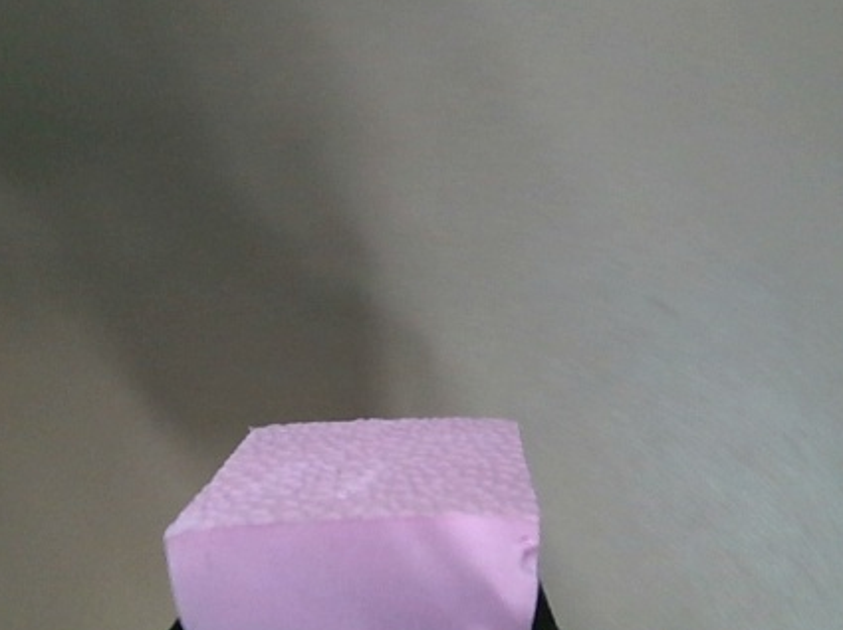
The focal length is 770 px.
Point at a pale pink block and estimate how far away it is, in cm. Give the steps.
Location: (352, 563)
Edges: (177, 602), (534, 602)
Apparent size = 534 − 177 = 357 px
Real size ≈ 5.9 cm
Distance = focal length × real size ÷ apparent size = 770 × 5.9 ÷ 357 = 12.7 cm
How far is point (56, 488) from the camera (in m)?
0.27
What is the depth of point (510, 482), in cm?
14.0
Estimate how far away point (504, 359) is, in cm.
25.7
